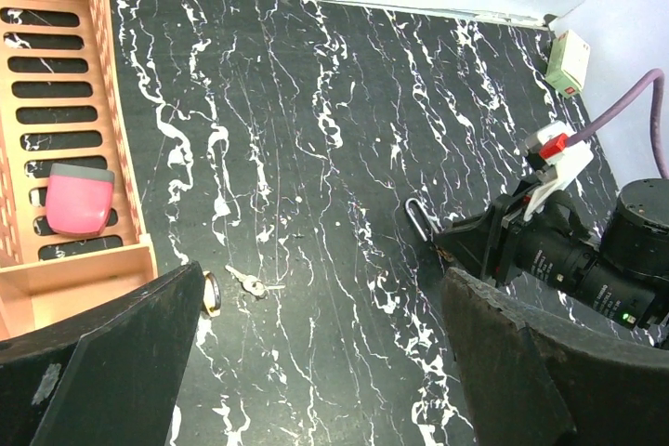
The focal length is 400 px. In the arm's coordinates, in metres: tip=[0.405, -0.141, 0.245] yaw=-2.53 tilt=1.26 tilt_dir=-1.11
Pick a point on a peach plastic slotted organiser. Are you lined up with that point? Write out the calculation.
Peach plastic slotted organiser: pixel (0, 302)
Spot straight below the gripper: (206, 327)
Offset right in the image ≈ -0.128 m
Offset up in the image ≈ 0.001 m
Image right, in the arm's axes = (cos(yaw), sin(yaw)) = (cos(-2.53), sin(-2.53)) = (-0.819, -0.574)
Image up, in the arm's axes = (-sin(yaw), cos(yaw)) = (0.574, -0.819)
Move = offset right · image right + offset up · image up = -0.128 · (-0.819, -0.574) + 0.001 · (0.574, -0.819) = (0.105, 0.073) m
New position = tip + move = (0.405, -0.141) + (0.105, 0.073) = (0.510, -0.068) m
Length of the move = √(0.105² + 0.073²) = 0.128 m
Lined up (within 0.02 m)? 0.128 ≥ 0.02, so no
